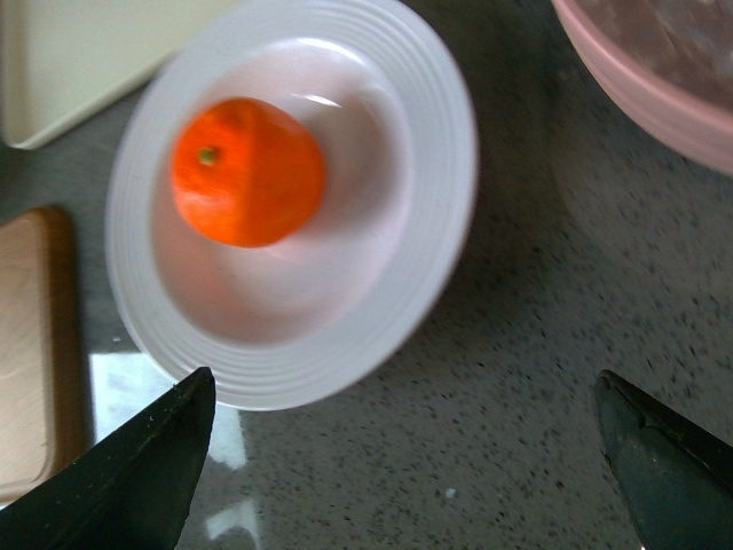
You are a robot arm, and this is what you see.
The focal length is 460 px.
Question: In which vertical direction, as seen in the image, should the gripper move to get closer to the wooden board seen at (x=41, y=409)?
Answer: down

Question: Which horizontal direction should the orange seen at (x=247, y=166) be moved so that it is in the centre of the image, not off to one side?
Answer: right

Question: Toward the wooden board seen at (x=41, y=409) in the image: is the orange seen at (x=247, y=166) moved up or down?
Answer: down

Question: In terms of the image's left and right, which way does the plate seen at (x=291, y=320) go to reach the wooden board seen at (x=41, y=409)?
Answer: left

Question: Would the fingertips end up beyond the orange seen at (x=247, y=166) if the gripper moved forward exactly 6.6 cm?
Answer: No

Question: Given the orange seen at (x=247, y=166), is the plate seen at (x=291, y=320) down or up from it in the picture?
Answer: down

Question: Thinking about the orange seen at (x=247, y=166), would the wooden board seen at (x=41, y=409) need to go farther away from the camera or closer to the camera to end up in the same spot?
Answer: closer

